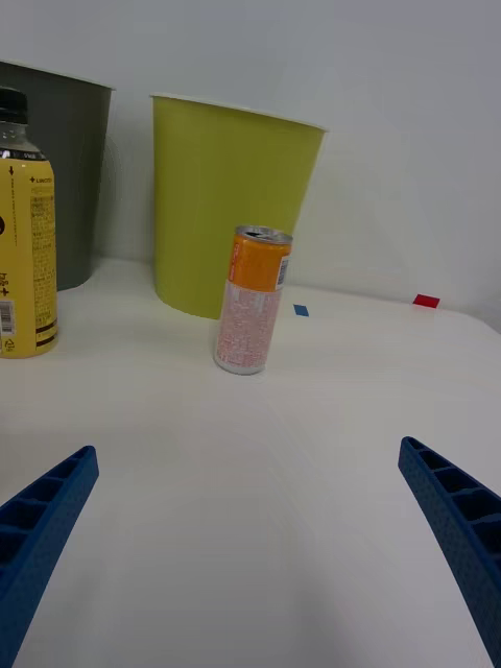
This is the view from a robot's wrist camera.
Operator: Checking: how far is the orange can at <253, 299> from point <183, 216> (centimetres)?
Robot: 15.2 centimetres
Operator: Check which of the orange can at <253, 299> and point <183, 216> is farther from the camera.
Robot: point <183, 216>
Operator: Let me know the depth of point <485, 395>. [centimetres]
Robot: 45.2 centimetres
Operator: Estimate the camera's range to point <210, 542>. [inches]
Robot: 9.1 inches
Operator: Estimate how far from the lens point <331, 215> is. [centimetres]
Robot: 61.8 centimetres
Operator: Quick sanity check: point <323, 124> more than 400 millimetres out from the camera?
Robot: yes
